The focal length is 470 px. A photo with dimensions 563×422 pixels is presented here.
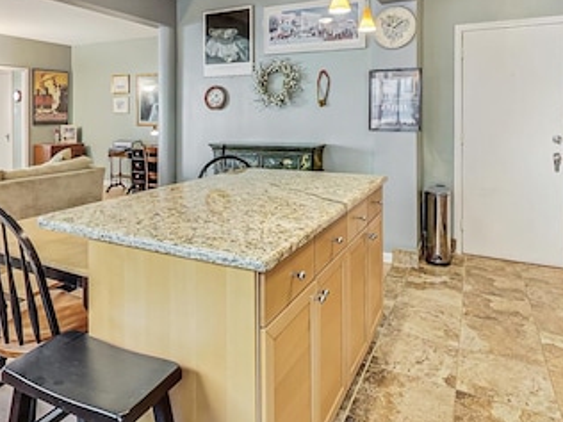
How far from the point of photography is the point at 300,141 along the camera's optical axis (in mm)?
4619

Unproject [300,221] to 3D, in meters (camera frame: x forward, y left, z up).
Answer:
(1.53, -0.05, -0.03)

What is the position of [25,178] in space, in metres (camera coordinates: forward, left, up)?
(3.83, 2.21, 0.28)

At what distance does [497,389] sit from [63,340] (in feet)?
6.32

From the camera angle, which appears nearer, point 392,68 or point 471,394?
point 471,394

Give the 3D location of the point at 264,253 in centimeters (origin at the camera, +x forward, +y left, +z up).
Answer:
(118, 5, -10)

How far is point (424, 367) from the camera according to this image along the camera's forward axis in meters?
2.46

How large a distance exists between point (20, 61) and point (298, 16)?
5176 mm

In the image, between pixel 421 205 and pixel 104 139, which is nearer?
pixel 421 205

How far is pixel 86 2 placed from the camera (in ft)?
12.7

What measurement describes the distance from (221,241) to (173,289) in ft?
0.64

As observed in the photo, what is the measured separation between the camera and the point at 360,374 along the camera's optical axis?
7.80 ft

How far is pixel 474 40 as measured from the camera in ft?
13.8

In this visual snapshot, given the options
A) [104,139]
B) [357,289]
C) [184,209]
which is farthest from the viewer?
[104,139]

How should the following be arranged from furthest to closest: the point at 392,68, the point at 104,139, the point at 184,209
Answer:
the point at 104,139 → the point at 392,68 → the point at 184,209

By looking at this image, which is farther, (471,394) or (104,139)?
(104,139)

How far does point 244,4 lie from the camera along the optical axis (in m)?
4.66

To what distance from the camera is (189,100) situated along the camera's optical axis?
16.5 ft

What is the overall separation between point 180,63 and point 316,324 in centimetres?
421

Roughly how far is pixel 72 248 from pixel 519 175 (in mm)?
3756

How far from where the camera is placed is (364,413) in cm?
207

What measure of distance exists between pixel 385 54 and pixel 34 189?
3287 mm

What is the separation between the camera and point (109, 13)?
4228 millimetres
